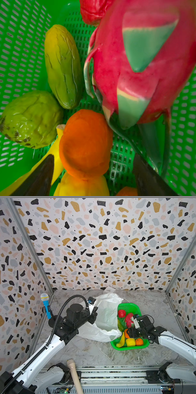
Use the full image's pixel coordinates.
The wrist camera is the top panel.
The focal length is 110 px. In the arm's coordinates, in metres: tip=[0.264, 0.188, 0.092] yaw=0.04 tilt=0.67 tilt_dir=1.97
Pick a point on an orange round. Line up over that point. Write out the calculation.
Orange round: pixel (85, 144)
Going straight down, the gripper lands at: (95, 155)
Gap right in the picture: about -0.009 m
Gap up in the picture: about 0.009 m
Picture right, in the arm's axes = (cos(yaw), sin(yaw)) = (cos(0.04), sin(0.04)) = (0.999, 0.040)
Picture up, in the arm's axes = (-sin(yaw), cos(yaw)) = (-0.040, 0.999)
Move = gap right * picture right + gap up * picture up = -0.009 * (0.999, 0.040) + 0.009 * (-0.040, 0.999) = (-0.009, 0.009) m
Target = tip + move = (0.264, 0.188) + (-0.009, 0.009) = (0.255, 0.197) m
Length of the move = sqrt((-0.009)^2 + 0.009^2) = 0.013 m
Already lined up (within 0.02 m)? 0.013 < 0.02, so yes
